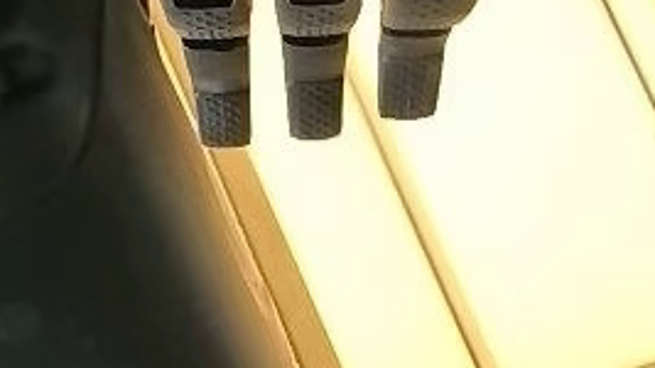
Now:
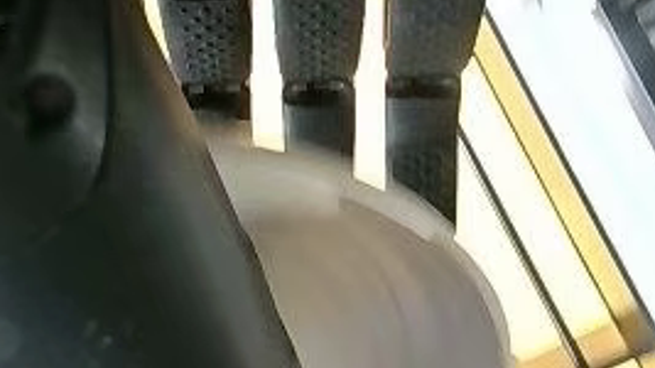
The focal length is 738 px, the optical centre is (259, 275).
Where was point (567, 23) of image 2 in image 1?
out of view
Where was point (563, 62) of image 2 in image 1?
out of view
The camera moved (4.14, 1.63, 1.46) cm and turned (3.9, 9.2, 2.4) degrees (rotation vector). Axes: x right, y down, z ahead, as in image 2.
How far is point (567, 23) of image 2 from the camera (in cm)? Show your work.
In image 1: out of view, so can't triangulate
Depth by eye ~ 51.3 cm
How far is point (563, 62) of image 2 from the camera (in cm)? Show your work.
In image 1: out of view, so can't triangulate
Depth by eye ~ 54.3 cm
